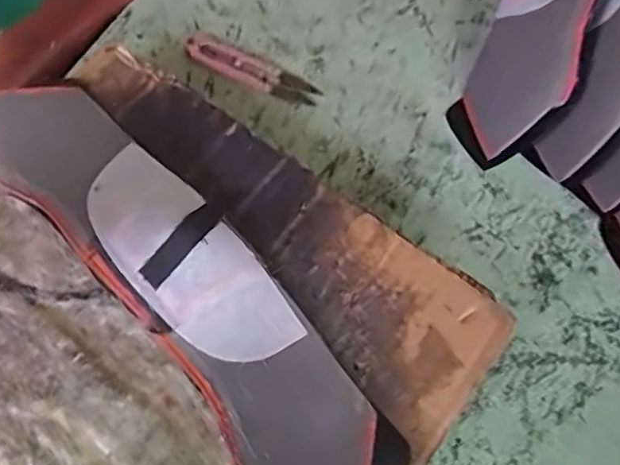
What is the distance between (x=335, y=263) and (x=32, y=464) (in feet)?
0.623

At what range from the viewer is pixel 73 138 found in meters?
0.348

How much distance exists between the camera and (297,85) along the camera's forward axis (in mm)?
413

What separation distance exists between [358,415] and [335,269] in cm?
8.2

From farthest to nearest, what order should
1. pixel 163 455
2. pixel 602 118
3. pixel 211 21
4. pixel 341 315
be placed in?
pixel 211 21 > pixel 602 118 > pixel 341 315 > pixel 163 455

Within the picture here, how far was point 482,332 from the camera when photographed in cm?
32.2

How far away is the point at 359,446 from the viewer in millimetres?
287

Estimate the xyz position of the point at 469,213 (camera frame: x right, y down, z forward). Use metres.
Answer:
(0.105, -0.012, 0.391)

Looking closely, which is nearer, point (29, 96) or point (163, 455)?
point (163, 455)

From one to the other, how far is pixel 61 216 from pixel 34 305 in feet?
0.167

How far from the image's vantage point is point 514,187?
1.303 ft

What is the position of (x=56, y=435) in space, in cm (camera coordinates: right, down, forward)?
(-12.9, 10.4, 28.5)

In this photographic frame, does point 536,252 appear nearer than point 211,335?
No

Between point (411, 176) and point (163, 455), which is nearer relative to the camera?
point (163, 455)

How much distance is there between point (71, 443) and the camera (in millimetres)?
284

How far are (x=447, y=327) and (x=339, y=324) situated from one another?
60mm

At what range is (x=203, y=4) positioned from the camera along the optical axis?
1.432 ft

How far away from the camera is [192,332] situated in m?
0.295

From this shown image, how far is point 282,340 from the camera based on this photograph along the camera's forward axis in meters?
0.306

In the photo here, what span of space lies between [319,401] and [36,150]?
22.2 cm

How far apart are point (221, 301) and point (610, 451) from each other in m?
0.239

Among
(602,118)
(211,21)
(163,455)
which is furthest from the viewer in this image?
(211,21)

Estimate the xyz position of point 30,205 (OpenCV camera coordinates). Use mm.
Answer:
(-159, -15, 323)
